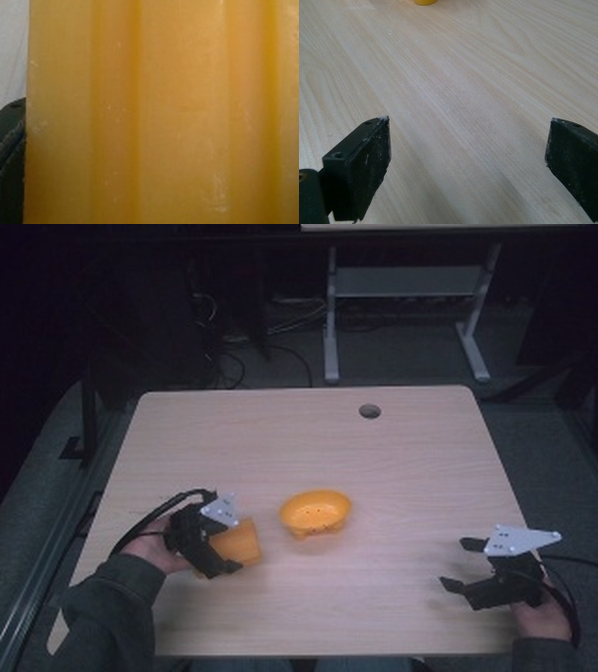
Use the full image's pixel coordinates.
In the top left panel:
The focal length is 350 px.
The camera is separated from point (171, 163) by 7 cm.
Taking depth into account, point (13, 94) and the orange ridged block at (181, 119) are 11 cm apart.
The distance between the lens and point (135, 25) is 7 cm.
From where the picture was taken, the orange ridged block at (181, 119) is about 7 cm away.
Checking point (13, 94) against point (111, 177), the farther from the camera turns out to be point (13, 94).
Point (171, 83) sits 7 cm from the camera.
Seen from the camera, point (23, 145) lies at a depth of 8 cm.
